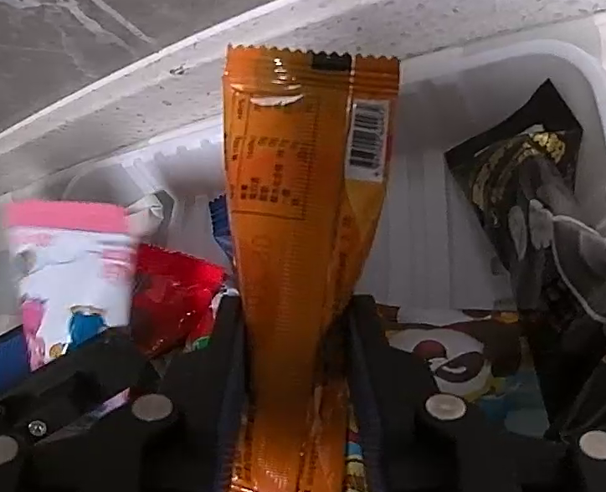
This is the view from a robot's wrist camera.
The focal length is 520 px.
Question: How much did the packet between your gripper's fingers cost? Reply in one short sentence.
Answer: I can't tell its price from this photo.

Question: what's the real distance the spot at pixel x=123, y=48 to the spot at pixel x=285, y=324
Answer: 164 millimeters

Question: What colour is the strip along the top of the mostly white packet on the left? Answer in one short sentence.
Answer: The strip along its top is pink.

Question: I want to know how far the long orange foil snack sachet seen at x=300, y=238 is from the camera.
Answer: 107 millimeters

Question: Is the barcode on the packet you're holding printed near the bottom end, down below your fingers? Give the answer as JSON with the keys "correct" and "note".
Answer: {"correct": false, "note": "The barcode is near the top end of the packet, above the fingers."}

